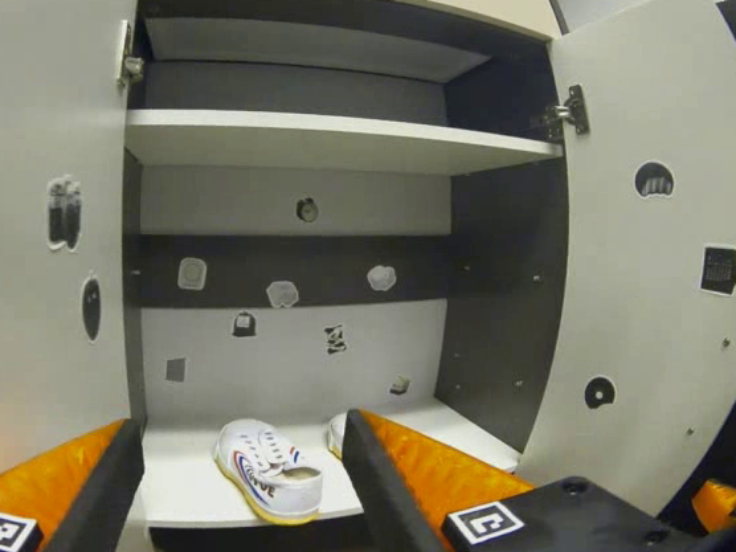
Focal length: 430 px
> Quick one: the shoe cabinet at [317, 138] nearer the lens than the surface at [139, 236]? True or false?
True
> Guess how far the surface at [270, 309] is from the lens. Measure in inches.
About 24.5 inches
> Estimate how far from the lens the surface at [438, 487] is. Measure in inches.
About 4.1 inches
